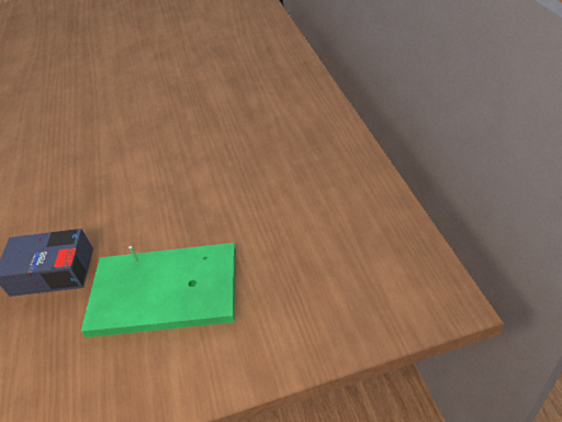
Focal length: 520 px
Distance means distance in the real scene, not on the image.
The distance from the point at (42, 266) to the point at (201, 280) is 22 cm.
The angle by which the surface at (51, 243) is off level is 0 deg.
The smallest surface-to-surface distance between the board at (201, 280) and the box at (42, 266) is 2 cm.
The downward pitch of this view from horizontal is 46 deg.
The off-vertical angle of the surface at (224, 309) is 90 deg.
